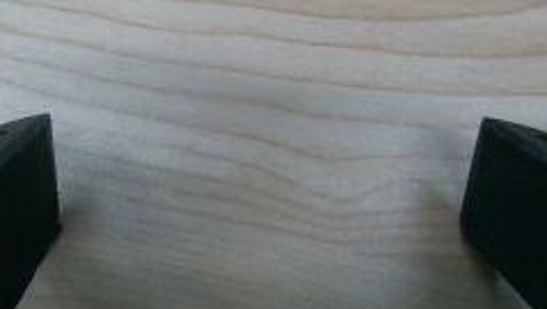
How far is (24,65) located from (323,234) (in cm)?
7.8

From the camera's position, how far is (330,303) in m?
0.10

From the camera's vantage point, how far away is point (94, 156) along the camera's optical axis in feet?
0.34

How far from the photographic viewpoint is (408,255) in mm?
103

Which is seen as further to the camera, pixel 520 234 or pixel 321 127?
pixel 321 127

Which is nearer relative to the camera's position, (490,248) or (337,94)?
(490,248)

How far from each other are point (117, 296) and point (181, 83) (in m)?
0.05

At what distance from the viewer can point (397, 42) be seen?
0.12 metres

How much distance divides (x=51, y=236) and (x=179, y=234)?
25 mm

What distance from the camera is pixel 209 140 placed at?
108 mm

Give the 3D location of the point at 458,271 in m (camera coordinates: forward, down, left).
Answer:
(0.103, 0.022, -0.035)

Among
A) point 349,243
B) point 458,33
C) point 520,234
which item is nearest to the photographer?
point 520,234

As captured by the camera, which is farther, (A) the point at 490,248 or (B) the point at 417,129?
(B) the point at 417,129

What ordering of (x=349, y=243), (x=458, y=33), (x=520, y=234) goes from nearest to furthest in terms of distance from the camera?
1. (x=520, y=234)
2. (x=349, y=243)
3. (x=458, y=33)

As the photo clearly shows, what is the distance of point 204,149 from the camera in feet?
0.35

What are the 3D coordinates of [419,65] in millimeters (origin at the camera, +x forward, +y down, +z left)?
(121, -21, -34)

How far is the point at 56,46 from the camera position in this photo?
0.372ft

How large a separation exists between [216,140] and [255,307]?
3.5cm

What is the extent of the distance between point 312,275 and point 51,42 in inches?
3.17

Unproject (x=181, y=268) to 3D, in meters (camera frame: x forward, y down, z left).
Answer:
(0.096, 0.022, 0.018)

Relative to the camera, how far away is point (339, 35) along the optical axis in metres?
0.12

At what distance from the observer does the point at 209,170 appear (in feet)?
0.34

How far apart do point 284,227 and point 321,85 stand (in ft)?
0.11
